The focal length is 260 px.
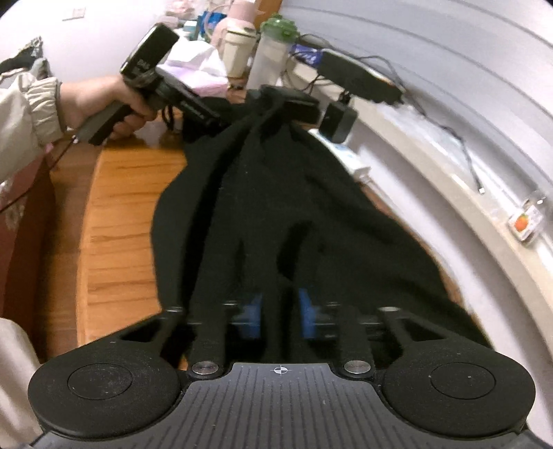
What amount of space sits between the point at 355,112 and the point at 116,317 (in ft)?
1.403

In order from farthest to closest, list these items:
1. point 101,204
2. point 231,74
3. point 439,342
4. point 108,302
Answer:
point 231,74 > point 101,204 > point 108,302 > point 439,342

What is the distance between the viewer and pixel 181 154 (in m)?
0.305

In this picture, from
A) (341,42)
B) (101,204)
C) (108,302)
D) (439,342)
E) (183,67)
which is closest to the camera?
(439,342)

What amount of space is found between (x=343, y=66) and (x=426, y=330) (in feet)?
1.590

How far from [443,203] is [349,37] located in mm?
491

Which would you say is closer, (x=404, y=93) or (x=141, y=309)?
(x=141, y=309)

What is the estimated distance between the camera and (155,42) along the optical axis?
0.651 feet

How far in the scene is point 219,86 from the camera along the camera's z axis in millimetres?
410

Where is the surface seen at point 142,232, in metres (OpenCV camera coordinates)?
(-0.128, 0.002, 0.207)

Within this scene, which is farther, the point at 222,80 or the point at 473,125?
the point at 222,80

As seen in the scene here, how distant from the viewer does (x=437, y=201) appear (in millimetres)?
330

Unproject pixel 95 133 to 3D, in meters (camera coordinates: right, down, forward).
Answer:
(-0.245, -0.126, 0.249)

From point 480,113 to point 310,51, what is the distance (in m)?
0.440

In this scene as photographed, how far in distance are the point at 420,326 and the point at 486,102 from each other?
420 millimetres

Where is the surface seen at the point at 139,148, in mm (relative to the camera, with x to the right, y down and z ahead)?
(-194, -109, 291)

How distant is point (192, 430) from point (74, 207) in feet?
4.761

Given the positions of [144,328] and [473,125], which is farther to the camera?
[473,125]

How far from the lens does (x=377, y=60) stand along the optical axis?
44.0 cm

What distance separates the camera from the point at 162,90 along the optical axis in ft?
0.781

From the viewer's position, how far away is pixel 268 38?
0.474 metres

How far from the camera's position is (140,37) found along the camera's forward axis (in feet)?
3.544

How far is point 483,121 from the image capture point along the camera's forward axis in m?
0.291
